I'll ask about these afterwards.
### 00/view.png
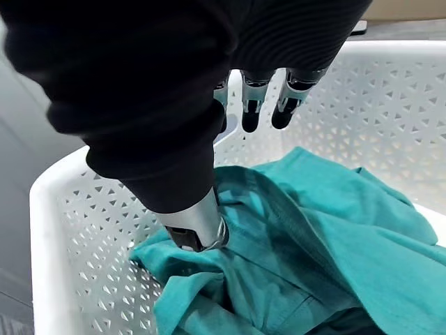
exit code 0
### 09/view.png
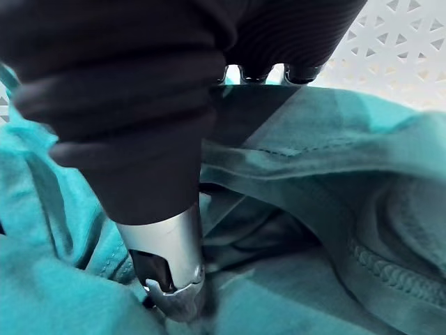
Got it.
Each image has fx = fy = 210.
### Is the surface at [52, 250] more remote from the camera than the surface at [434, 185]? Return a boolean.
True

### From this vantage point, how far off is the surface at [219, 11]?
1.8 inches.

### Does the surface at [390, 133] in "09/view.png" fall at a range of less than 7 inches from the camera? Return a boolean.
True

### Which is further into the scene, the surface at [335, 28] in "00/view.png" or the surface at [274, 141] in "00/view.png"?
The surface at [274, 141] in "00/view.png".

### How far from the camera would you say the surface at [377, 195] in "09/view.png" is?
3.1 inches.

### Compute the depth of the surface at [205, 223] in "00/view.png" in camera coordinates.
3.1 inches.

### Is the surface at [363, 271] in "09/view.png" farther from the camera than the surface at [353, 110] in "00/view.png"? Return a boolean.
False

